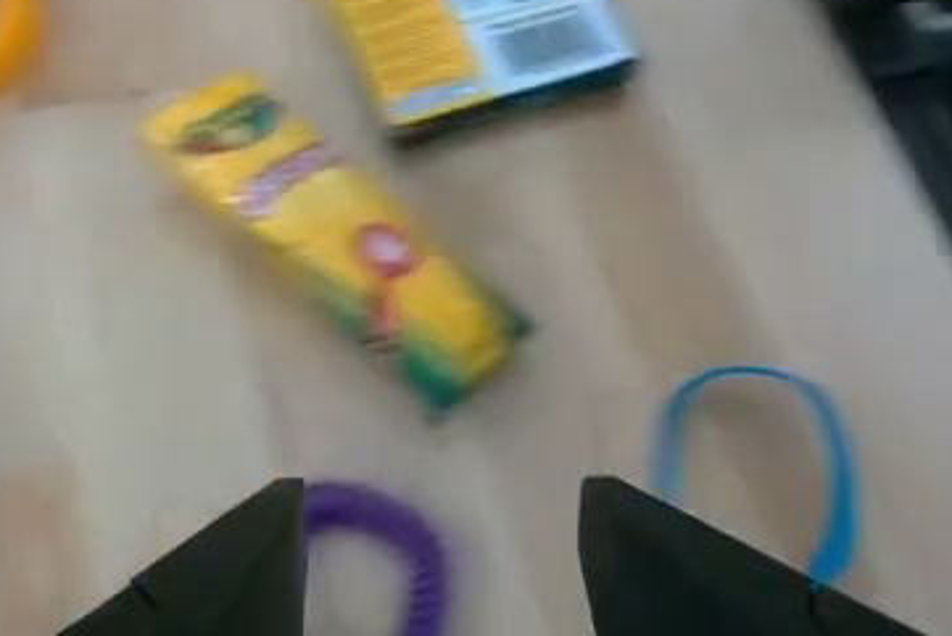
Looking at this picture, how long is the small crayon box at pixel (246,154)? Reply in plain English.
around 3.7 inches
How far is the small crayon box at pixel (246,154) from me, looking through this camera? Reply in plain English.
Its depth is about 7.5 inches.
From the camera, how far is the purple coil at pixel (352,508)? Reply in plain English.
It's 7.2 inches away.
